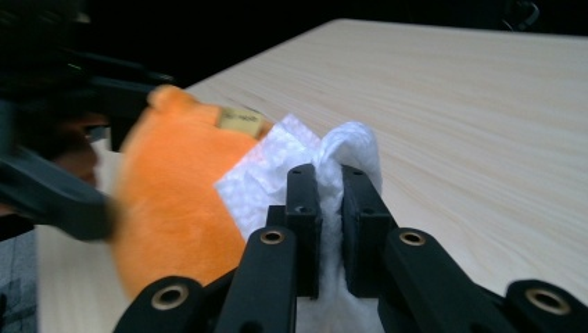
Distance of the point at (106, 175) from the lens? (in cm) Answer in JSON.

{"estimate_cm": 34.9}

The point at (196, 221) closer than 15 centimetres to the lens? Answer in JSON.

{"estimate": true}

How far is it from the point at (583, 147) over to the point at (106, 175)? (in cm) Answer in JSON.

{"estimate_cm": 45.7}

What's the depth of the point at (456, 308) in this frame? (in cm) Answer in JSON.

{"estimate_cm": 4.8}

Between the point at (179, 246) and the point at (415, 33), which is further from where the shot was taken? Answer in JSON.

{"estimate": "point at (415, 33)"}

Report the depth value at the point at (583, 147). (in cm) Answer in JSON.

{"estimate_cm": 23.1}

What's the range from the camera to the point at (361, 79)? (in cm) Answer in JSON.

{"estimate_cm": 40.2}

